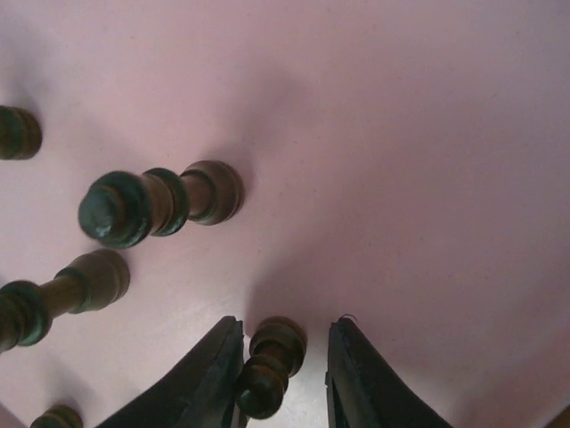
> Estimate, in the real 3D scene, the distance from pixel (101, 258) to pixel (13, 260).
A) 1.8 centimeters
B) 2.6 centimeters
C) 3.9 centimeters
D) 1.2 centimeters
C) 3.9 centimeters
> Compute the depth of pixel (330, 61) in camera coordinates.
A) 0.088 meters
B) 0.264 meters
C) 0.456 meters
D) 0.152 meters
A) 0.088 meters
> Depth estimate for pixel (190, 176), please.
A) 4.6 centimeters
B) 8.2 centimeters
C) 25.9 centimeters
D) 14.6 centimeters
B) 8.2 centimeters
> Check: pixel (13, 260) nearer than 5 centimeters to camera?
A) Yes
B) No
B) No
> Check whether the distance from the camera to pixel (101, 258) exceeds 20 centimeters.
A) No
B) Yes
A) No
